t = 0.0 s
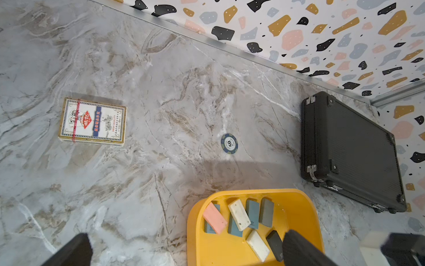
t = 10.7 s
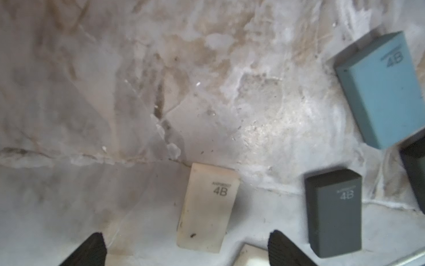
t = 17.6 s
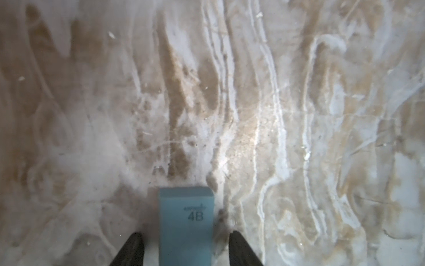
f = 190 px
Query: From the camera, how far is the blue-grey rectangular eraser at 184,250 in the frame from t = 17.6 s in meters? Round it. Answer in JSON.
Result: {"answer_m": 0.09}
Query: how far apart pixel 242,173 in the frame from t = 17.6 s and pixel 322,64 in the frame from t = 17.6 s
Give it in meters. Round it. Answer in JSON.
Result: {"answer_m": 0.06}
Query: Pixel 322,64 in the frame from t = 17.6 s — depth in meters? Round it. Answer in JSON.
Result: {"answer_m": 0.10}
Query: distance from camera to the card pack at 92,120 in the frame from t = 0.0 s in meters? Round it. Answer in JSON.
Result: {"answer_m": 0.27}
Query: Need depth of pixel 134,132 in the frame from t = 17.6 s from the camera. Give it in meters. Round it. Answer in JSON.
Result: {"answer_m": 0.08}
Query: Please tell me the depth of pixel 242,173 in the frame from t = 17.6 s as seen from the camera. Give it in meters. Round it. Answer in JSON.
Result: {"answer_m": 0.10}
